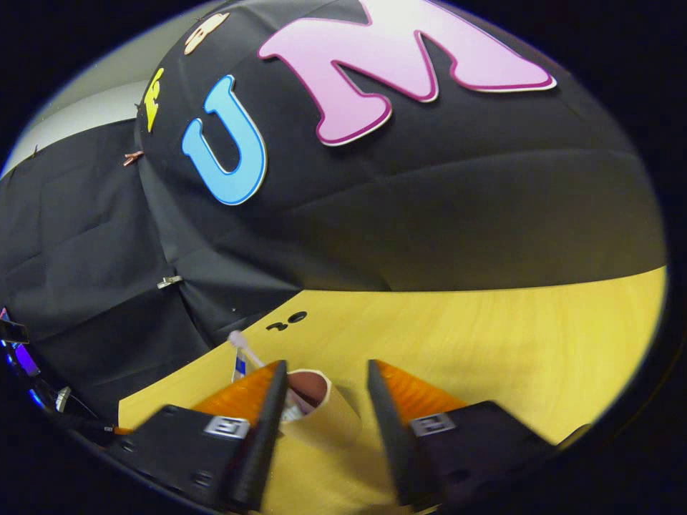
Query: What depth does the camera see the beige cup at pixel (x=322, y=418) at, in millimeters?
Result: Estimated at 144 mm.
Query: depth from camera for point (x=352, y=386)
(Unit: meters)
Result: The camera is 0.263 m from point (x=352, y=386).
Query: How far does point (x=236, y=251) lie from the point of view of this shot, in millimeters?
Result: About 701 mm from the camera.
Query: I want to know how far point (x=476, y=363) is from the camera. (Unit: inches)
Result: Maybe 8.6 in.
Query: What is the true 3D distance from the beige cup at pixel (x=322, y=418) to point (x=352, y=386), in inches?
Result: About 5.2 in.
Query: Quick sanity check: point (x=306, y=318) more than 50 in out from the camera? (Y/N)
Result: N
